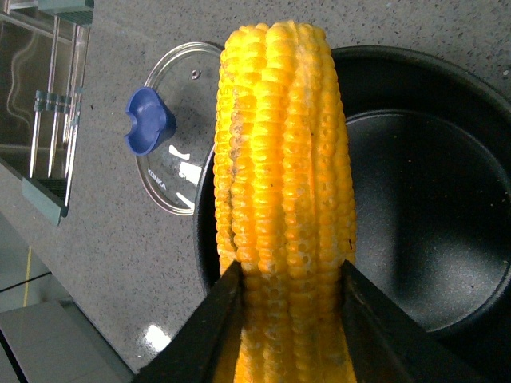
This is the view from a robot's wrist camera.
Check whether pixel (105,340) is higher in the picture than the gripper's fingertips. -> No.
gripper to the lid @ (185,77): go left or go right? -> Left.
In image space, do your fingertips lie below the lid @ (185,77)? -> Yes.
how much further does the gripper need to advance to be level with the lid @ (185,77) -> 27.3 centimetres.
